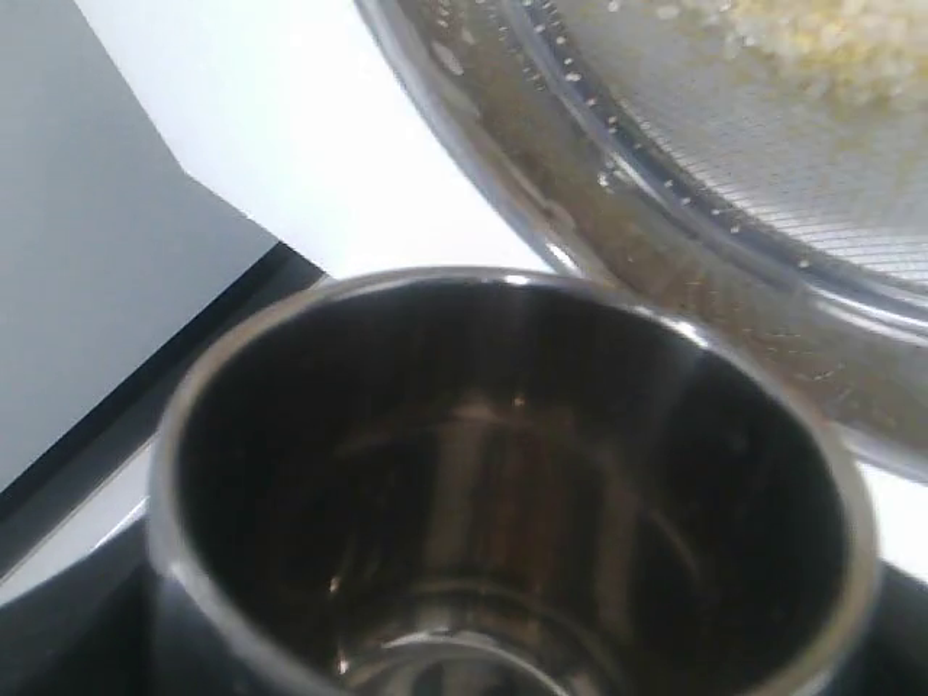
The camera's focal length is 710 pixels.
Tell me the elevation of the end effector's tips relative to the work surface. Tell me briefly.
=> The fingertips are 0.121 m off the work surface.
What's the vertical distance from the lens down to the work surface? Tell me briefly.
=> The lens's height over the work surface is 0.136 m.
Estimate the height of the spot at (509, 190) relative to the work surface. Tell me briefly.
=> Relative to the work surface, the height of the spot at (509, 190) is 0.043 m.
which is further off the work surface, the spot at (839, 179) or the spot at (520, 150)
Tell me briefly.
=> The one that's higher is the spot at (520, 150).
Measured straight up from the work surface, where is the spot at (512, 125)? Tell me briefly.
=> The spot at (512, 125) is 0.030 m above the work surface.
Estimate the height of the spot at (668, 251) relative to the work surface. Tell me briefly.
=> Measured up from the work surface, the spot at (668, 251) is at 0.026 m.
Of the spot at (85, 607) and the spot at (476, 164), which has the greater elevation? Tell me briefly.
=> Of the spot at (85, 607) and the spot at (476, 164), the spot at (85, 607) is higher.
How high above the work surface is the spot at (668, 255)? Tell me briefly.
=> Relative to the work surface, the height of the spot at (668, 255) is 0.027 m.
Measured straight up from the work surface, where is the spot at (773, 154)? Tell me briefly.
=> Measured up from the work surface, the spot at (773, 154) is at 0.000 m.
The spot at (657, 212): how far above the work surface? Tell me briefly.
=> The spot at (657, 212) is 0.018 m above the work surface.
